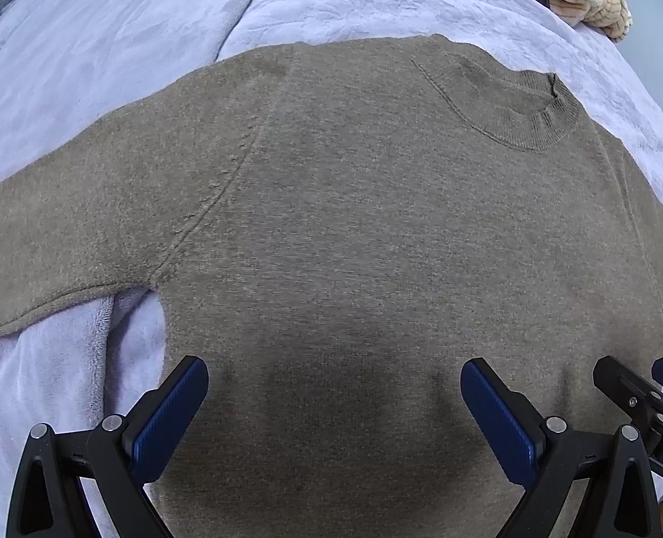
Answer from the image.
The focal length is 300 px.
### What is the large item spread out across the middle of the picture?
A grayish-brown sweater

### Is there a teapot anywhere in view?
No, there is no teapot in view.

### The spot at pixel <313, 320> is how far from the camera? Answer in a sentence.
Along the camera's viewing axis, the spot at pixel <313, 320> is 0.141 m out.

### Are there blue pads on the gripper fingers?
Yes, the gripper fingers have dark blue pads.

### From where this photo was taken, how far away is the sweater @ <354, 230>? Answer in a sentence.
Measured from the camera, the sweater @ <354, 230> is 0.149 m away.

